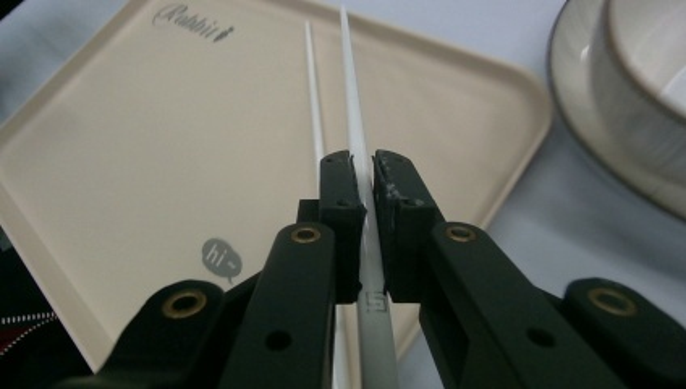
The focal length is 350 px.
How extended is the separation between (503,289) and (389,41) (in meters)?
0.21

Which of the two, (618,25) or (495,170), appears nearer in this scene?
(618,25)

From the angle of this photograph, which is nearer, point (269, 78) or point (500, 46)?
point (500, 46)

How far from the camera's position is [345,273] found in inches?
3.45

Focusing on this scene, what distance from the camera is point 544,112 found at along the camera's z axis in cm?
17.5

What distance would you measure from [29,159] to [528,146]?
38.9cm

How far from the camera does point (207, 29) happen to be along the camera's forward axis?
0.994 feet

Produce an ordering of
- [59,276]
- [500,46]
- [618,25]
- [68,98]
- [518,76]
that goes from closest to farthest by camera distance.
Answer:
[618,25], [518,76], [500,46], [59,276], [68,98]

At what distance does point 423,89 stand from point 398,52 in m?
0.04

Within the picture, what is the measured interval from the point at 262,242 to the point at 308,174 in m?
0.05

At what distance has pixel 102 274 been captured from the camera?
0.23 metres

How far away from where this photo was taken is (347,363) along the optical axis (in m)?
0.16

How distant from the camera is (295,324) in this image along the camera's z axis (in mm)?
55

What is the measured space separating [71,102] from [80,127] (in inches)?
1.62

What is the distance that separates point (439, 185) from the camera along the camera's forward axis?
0.18 meters

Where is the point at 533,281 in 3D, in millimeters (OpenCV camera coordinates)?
(86, 39, 157)

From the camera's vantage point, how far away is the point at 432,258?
0.08 metres

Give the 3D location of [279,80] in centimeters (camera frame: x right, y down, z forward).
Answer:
(-4.4, -8.2, 25.0)

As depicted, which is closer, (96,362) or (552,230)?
(552,230)

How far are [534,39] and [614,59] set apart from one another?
0.10 m

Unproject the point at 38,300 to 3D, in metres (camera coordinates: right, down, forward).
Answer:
(-0.199, 0.069, 0.228)

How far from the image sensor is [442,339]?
7.5cm

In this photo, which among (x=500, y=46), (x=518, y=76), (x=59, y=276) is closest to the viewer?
(x=518, y=76)
